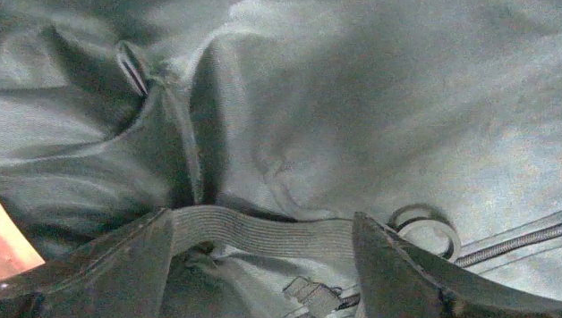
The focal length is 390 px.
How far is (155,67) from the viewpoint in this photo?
0.578 feet

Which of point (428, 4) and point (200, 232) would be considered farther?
point (200, 232)

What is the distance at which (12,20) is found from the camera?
0.12m

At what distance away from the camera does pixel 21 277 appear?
0.262 feet

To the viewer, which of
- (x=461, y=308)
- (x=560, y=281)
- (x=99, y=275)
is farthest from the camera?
(x=560, y=281)

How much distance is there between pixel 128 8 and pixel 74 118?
0.148 ft

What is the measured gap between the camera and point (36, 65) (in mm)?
131

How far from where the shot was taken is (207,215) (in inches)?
7.02

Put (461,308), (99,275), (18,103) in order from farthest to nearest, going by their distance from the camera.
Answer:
(18,103)
(99,275)
(461,308)

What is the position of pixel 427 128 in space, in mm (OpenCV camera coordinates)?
(65, -14, 175)

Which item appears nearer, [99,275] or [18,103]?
[99,275]

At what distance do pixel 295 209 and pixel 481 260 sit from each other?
9.6cm

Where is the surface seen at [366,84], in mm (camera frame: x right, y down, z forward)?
(38, -33, 173)

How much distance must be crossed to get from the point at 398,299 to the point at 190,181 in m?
0.12

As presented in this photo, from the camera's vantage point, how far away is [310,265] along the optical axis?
205mm

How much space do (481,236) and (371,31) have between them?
111 millimetres

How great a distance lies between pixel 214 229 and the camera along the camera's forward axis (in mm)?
183

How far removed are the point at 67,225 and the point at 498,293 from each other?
0.14m

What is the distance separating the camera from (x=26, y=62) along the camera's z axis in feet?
0.42

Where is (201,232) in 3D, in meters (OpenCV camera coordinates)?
(-0.037, 0.035, 0.180)

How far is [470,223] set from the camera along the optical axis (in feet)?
0.61

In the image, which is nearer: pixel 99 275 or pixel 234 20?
pixel 99 275

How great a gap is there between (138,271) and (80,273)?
2.9 cm
